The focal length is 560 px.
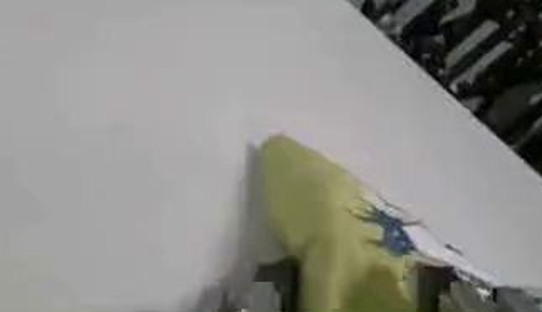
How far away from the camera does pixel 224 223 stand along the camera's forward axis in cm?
22.2

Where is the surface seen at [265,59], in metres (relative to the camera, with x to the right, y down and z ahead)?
(-0.002, -0.059, 0.339)

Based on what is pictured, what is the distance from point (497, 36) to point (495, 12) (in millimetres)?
127

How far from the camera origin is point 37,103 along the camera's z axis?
193 mm

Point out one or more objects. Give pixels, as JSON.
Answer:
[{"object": "green cloth", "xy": [326, 232]}]

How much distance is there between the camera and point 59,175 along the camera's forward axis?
181mm

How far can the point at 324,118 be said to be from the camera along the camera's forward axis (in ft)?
1.135

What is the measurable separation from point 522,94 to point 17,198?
1.490m

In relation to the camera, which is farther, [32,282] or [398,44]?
[398,44]

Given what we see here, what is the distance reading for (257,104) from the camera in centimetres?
29.6

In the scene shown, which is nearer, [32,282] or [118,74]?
[32,282]

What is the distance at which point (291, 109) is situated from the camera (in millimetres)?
322

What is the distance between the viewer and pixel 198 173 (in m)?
0.230

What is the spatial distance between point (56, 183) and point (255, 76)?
15.7 centimetres

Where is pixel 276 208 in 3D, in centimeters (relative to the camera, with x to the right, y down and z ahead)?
(0.3, 2.3, 24.6)

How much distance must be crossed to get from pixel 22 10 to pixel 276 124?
0.133 m

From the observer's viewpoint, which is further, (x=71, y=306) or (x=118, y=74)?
(x=118, y=74)

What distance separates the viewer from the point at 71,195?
17.9 centimetres
